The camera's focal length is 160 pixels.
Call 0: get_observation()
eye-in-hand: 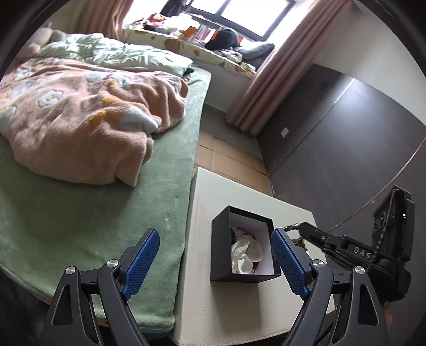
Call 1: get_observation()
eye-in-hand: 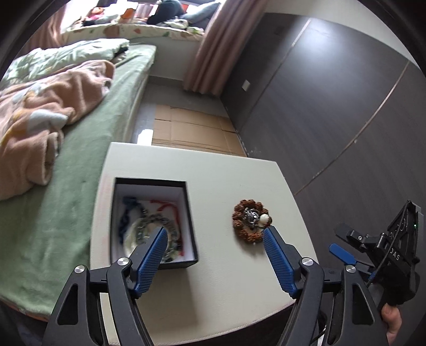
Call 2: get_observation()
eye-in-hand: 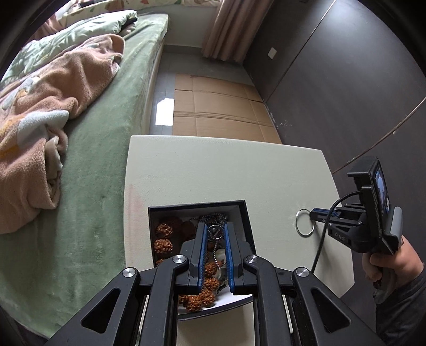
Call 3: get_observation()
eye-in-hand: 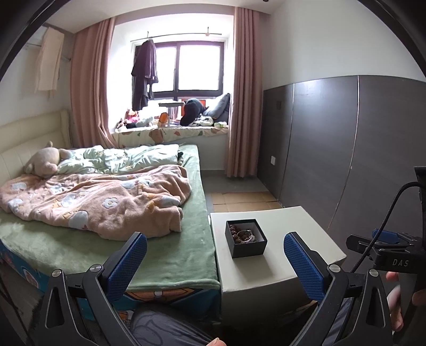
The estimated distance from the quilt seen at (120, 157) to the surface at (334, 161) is 1.52 m.
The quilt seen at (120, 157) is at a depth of 1.11 m.
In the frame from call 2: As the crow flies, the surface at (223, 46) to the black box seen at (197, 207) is 1.56 m.
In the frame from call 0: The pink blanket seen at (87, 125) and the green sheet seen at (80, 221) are 0.14 m apart.
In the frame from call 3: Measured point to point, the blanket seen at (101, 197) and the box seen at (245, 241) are 0.59 m apart.
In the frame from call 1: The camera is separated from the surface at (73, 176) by 0.21 m.
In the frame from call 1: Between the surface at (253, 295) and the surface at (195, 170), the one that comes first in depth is the surface at (253, 295).
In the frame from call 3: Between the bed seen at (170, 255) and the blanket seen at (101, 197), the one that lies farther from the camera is the blanket.
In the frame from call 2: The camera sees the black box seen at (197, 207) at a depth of 0.17 m.
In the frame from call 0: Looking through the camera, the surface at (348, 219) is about 0.62 m away.
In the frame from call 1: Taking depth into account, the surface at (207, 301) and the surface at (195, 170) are 0.24 m apart.
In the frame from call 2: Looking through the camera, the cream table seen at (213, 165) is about 0.25 m away.
